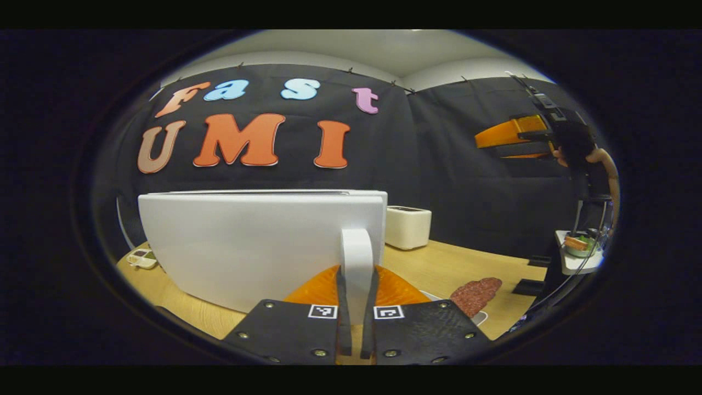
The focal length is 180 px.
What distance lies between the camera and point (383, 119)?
0.934 m

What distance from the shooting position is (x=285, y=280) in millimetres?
145

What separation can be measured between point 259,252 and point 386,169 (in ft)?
2.752

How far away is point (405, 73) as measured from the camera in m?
1.367

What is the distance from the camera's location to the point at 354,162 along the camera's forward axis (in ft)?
2.694

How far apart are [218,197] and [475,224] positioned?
95.4 centimetres

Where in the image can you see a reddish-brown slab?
(476, 293)

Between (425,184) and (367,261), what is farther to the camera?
(425,184)

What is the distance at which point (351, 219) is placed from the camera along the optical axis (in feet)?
0.479

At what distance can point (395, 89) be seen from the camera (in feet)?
3.385

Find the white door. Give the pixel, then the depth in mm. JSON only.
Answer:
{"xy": [247, 247], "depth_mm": 137}

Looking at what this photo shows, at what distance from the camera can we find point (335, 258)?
147 millimetres

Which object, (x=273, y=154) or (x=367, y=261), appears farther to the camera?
(x=273, y=154)

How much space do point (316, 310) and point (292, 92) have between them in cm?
96.5

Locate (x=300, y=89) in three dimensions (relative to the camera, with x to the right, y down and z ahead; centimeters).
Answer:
(-25.9, -66.3, 71.8)

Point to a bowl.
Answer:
(578, 247)

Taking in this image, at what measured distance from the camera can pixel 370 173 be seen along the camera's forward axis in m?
0.853

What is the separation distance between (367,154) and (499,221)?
765 mm

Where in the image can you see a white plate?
[478, 318]

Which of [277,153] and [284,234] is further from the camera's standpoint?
[277,153]

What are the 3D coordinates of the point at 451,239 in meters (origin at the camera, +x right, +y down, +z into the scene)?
(0.537, 0.234, 0.805)
